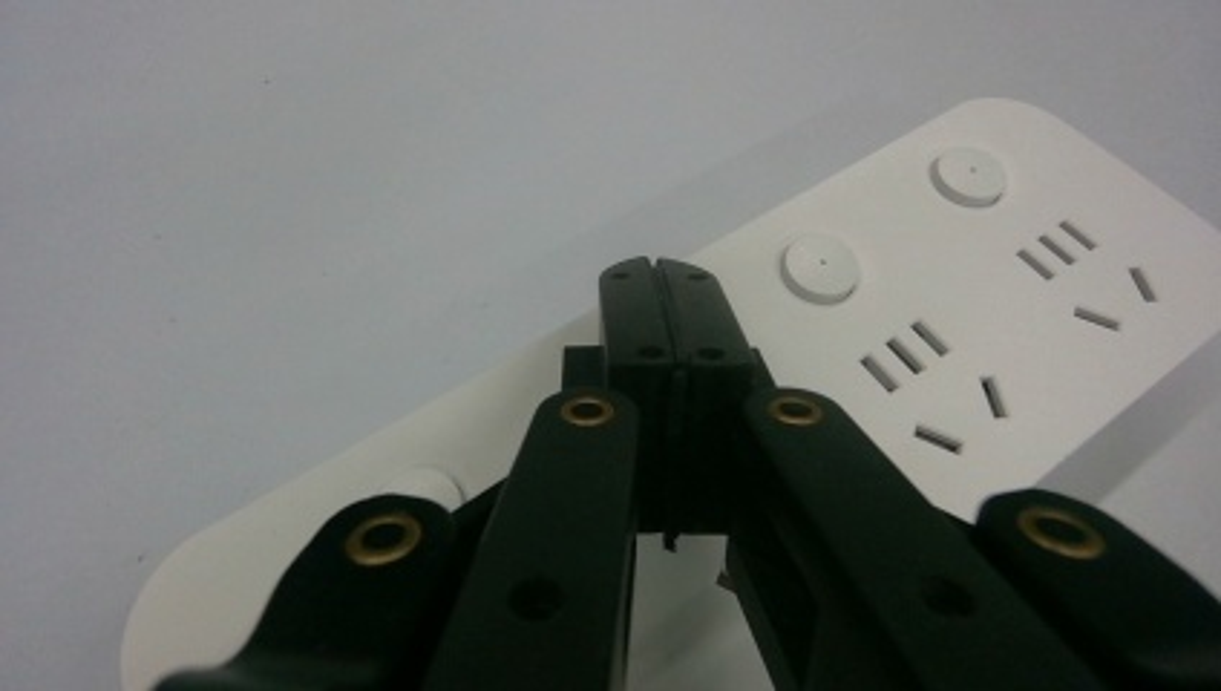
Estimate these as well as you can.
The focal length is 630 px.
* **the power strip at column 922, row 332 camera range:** 11.5 centimeters
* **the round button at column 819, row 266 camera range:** 12.0 centimeters
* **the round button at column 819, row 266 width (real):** 1.4 centimeters
